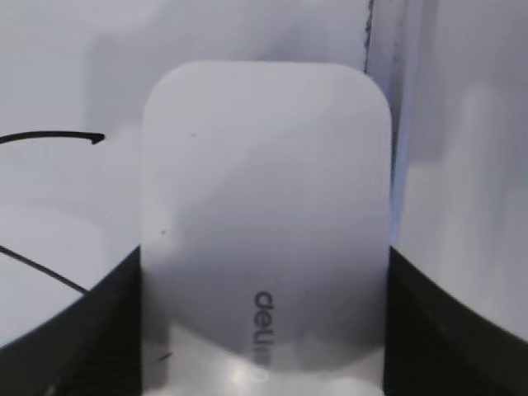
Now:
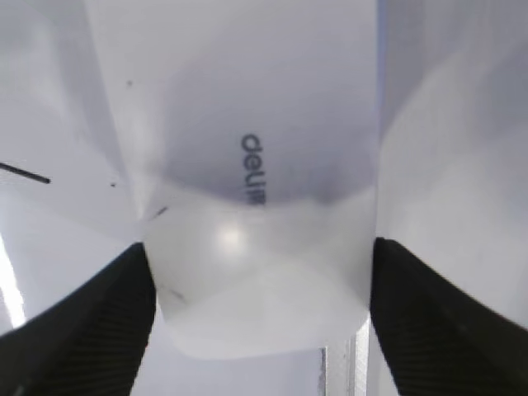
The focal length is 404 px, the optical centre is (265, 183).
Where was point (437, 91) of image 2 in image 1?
[438, 259]
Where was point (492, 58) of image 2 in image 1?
[484, 238]
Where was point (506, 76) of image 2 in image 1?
[496, 254]
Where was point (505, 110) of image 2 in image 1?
[497, 283]
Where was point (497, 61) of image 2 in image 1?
[489, 241]
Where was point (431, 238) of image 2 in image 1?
out of view
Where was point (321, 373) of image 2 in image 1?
out of view
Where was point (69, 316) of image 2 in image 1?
on the gripper
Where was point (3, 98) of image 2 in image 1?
[78, 215]
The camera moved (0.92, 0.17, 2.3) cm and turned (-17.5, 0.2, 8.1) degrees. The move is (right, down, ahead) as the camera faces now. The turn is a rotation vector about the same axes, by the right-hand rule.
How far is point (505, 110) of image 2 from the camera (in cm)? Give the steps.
Match in image 1: (497, 283)
Lens distortion: small
Corrected for the turn = (497, 283) rotated by (17.5, -0.2, -8.1) degrees = (494, 125)
Parallax in y = 125 - 110 = 15 px
Pixels from centre = 125 - 183 = -58 px
Depth = (focal length * move down - pixels from centre * move ahead) / parallax = (404 * 0.17 - (-58) * 2.3) / 15 = (68.68 - (-133.4)) / 15 = 202.08 / 15 = 13.5 cm
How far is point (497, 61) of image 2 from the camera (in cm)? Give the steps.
Match in image 1: (489, 241)
Lens distortion: small
Corrected for the turn = (489, 241) rotated by (17.5, -0.2, -8.1) degrees = (488, 84)
Parallax in y = 84 - 61 = 23 px
Pixels from centre = 84 - 183 = -99 px
Depth = (focal length * move down - pixels from centre * move ahead) / parallax = (404 * 0.17 - (-99) * 2.3) / 23 = (68.68 - (-227.7)) / 23 = 296.38 / 23 = 12.9 cm
